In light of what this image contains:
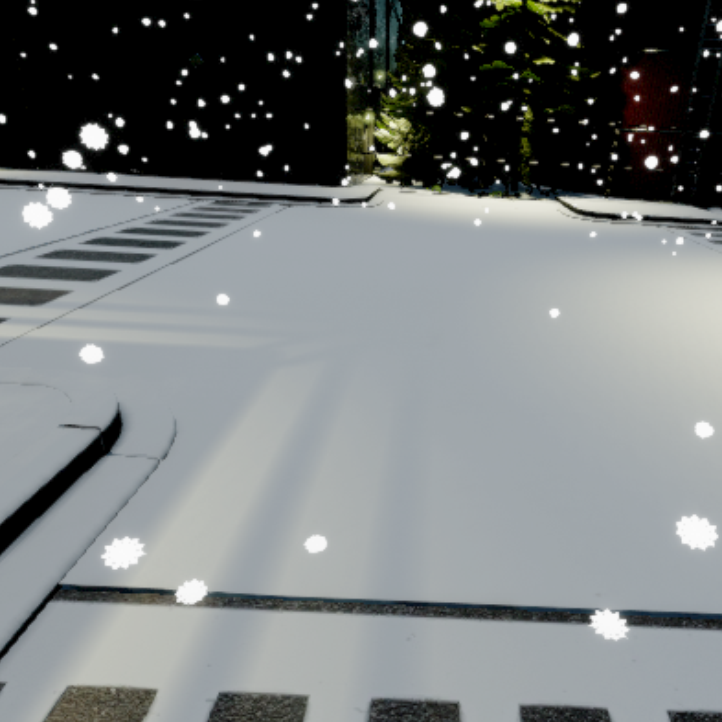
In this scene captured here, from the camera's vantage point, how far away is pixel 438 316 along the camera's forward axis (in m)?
8.38

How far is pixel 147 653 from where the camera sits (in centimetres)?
309

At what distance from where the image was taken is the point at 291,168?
23.6 metres

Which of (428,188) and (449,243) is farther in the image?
(428,188)

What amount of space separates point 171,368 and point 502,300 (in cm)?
521

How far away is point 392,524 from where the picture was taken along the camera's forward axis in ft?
12.9

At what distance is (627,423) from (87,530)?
4423mm

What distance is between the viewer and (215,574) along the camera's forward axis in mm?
3544

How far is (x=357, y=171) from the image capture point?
27.5 m

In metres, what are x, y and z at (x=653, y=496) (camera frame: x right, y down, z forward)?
(2.20, 1.02, 4.14)

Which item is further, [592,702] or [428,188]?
[428,188]

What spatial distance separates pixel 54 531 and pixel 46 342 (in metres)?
3.97

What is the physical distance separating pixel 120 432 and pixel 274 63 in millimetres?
20834

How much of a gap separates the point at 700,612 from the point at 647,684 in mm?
635

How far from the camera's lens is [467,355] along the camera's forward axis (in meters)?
6.91

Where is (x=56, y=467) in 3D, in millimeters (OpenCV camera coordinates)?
(-1955, 700, 4155)

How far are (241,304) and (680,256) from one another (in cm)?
1067

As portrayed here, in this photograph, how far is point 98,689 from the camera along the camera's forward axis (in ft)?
9.53

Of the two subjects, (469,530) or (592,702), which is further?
(469,530)

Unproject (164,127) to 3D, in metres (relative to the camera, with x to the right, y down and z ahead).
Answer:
(-7.29, -8.90, 23.76)

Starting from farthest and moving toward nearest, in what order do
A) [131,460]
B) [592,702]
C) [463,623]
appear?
[131,460] → [463,623] → [592,702]

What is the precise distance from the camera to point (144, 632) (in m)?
3.21

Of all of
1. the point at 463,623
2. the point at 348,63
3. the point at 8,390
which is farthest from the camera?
the point at 348,63
